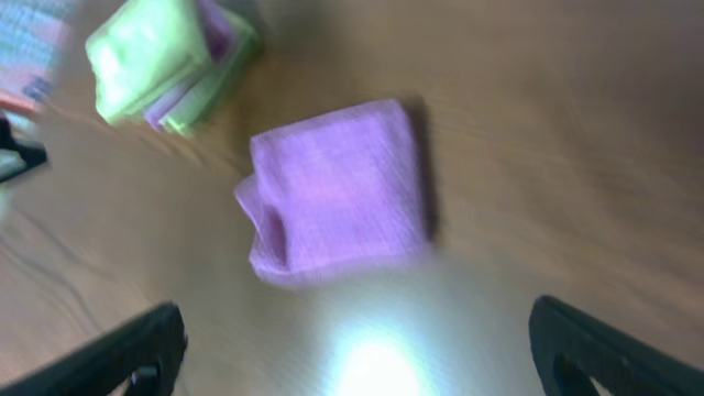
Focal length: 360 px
- Tell me whether the soft lilac cloth seen at (x=331, y=197) is left or right of the end effector.
- Left
- How far does the TCP still need to travel forward to reach the level of the soft lilac cloth seen at (x=331, y=197)?
- 0.188 metres
